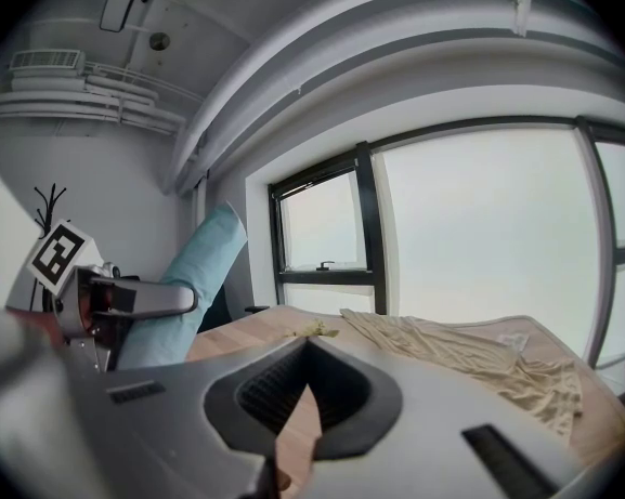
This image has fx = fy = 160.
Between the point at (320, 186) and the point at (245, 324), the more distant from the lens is the point at (320, 186).
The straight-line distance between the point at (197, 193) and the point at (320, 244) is 4.8 ft.
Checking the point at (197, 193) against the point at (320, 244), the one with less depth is the point at (320, 244).
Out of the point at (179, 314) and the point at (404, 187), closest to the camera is the point at (179, 314).
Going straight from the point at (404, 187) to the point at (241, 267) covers 4.5 ft.
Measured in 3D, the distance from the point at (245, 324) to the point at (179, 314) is 2.5 ft.
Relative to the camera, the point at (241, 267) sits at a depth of 4.4 ft.
